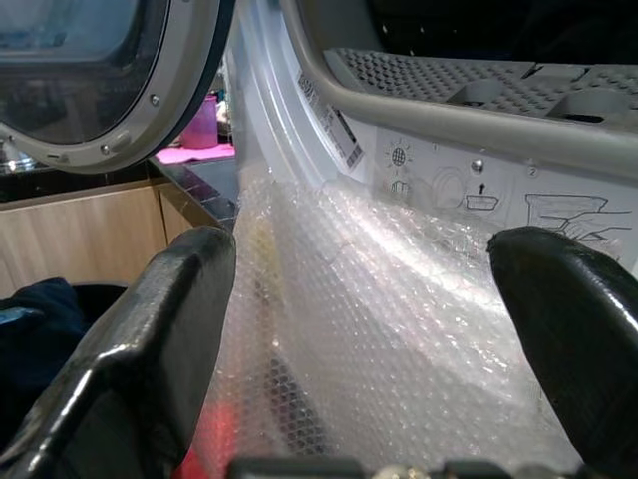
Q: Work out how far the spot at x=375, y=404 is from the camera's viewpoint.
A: 22.6 cm.
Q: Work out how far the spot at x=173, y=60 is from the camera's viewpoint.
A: 32.4 cm.
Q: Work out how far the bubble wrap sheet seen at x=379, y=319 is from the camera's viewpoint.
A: 20.8 cm.
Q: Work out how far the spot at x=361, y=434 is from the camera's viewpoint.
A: 24.7 cm.
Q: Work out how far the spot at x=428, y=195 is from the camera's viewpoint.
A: 19.6 cm.
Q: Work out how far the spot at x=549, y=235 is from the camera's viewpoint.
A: 8.4 cm.
